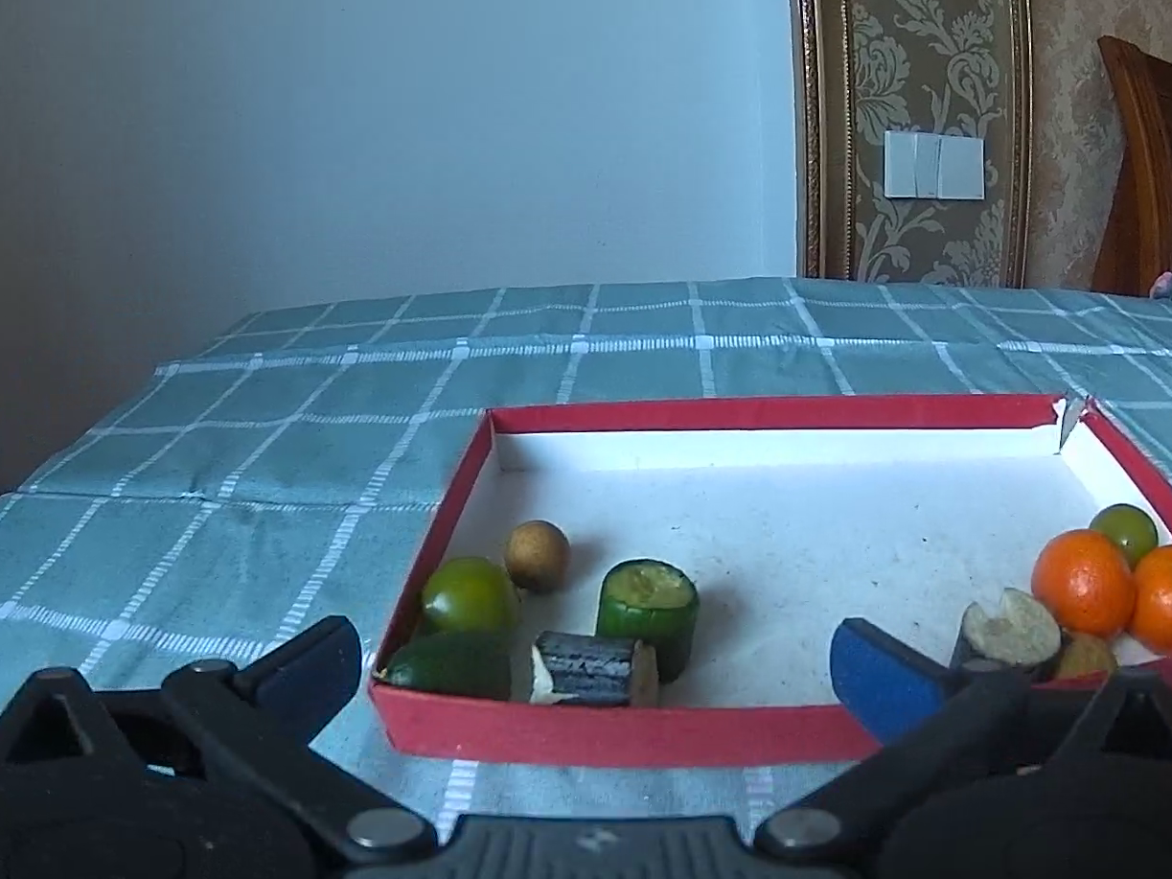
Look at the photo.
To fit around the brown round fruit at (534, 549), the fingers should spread 2.4 cm.
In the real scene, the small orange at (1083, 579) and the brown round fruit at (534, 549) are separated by 19.9 cm, point to point.
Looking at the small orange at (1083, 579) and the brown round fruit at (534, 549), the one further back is the brown round fruit.
